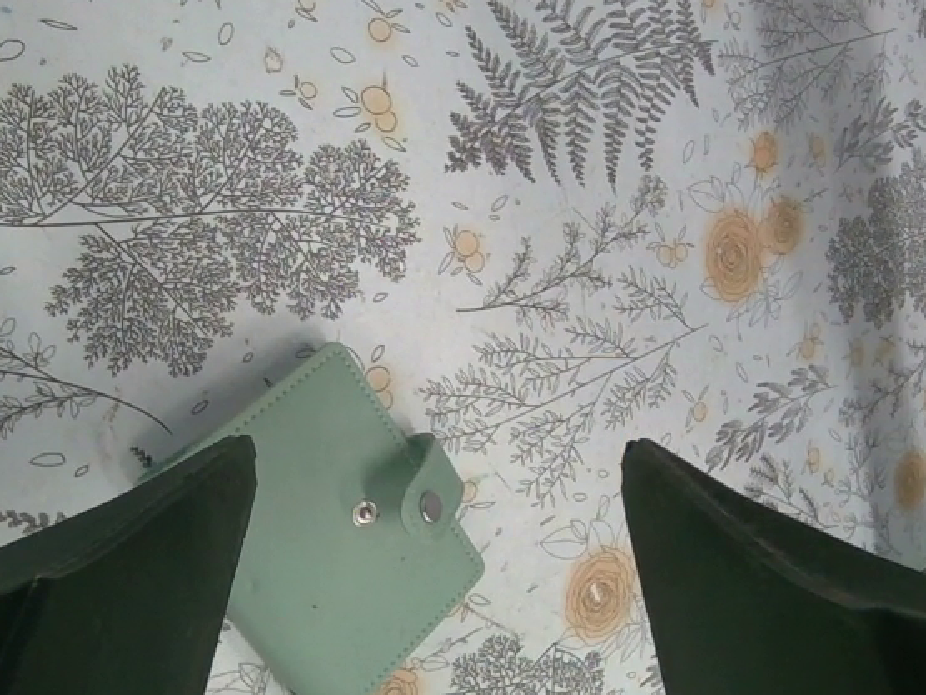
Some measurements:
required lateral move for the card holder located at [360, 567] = left
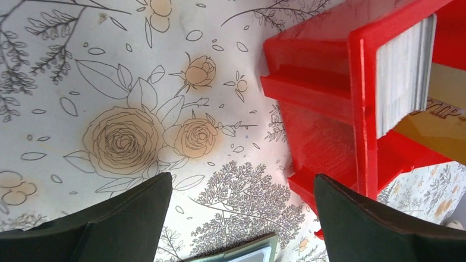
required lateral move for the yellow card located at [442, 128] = right
